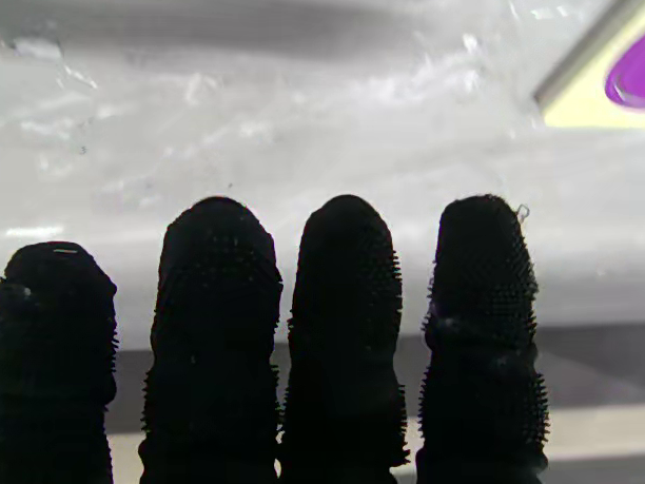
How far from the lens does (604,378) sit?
50.6cm

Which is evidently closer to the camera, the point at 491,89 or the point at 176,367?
the point at 176,367

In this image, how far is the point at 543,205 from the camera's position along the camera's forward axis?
0.749ft

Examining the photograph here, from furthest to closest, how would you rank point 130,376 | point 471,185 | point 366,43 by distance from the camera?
point 130,376
point 471,185
point 366,43

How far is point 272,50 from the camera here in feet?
0.398

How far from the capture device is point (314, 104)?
0.142 m

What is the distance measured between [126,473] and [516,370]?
34.6 centimetres

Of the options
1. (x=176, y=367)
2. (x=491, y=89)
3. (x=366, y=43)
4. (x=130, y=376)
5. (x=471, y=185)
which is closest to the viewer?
(x=176, y=367)

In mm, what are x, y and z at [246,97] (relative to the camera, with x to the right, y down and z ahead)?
(-18, -34, 136)

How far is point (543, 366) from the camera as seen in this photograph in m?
0.493

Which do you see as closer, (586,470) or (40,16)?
(40,16)

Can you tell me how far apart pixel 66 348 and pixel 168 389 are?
2.2cm

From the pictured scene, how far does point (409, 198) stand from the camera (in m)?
0.206

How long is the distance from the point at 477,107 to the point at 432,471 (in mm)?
94

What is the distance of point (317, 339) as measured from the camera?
0.105 m

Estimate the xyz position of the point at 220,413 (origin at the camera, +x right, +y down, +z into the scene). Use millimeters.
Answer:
(-16, 27, 89)

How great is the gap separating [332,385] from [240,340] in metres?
0.021

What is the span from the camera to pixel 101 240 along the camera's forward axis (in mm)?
214

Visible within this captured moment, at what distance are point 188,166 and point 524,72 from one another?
0.301 feet

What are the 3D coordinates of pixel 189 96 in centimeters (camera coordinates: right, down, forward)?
(-3.1, -3.3, 13.3)

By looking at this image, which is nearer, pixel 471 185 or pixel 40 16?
pixel 40 16

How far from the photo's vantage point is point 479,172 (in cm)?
19.1
